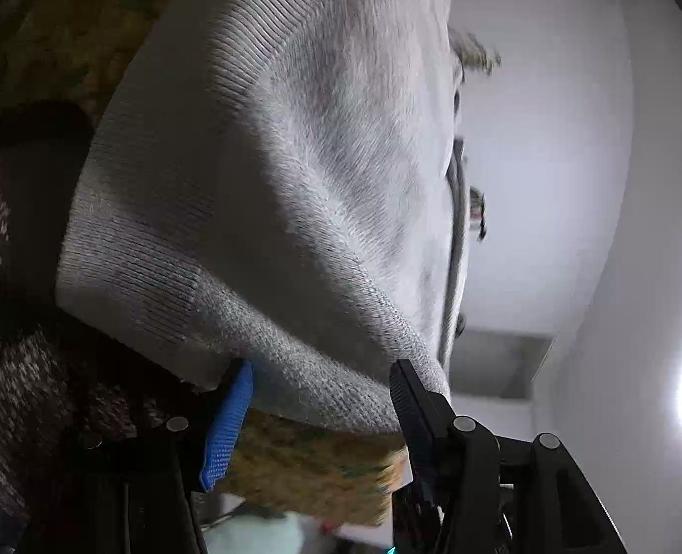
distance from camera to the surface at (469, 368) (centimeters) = 389.9
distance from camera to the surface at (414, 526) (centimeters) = 15.0
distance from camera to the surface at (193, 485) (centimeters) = 5.8
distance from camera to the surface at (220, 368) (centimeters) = 11.1
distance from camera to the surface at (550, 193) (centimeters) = 231.0
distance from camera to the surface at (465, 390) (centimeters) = 414.8
